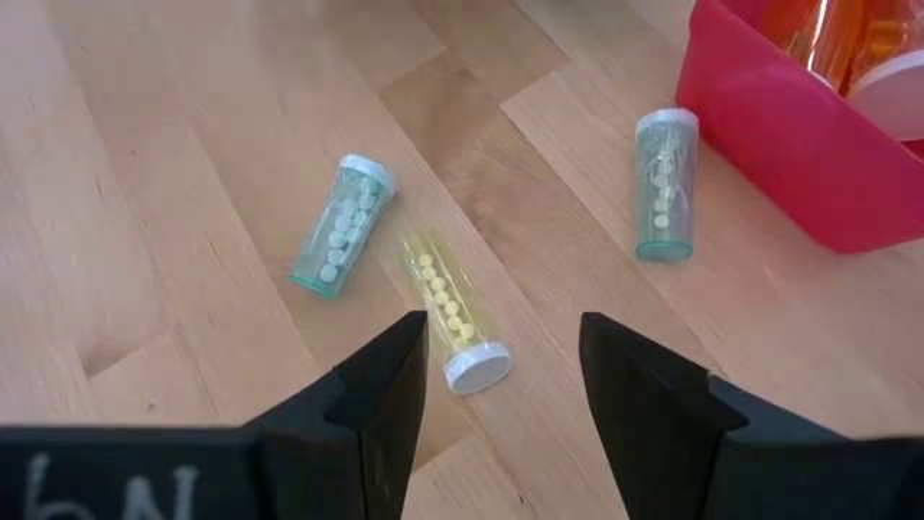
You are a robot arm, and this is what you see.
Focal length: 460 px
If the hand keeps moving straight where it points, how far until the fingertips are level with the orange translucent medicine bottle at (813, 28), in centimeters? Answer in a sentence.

Counting only the direction the gripper points, the orange translucent medicine bottle at (813, 28) is ahead of the jaw tips by 12 centimeters.

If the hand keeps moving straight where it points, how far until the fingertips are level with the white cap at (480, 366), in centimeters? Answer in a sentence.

Counting only the direction the gripper points, the white cap at (480, 366) is ahead of the jaw tips by 6 centimeters.

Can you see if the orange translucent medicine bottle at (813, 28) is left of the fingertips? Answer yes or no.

no

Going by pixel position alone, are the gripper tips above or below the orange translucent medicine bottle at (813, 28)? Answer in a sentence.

The gripper tips appear below the orange translucent medicine bottle at (813, 28) in the shot.

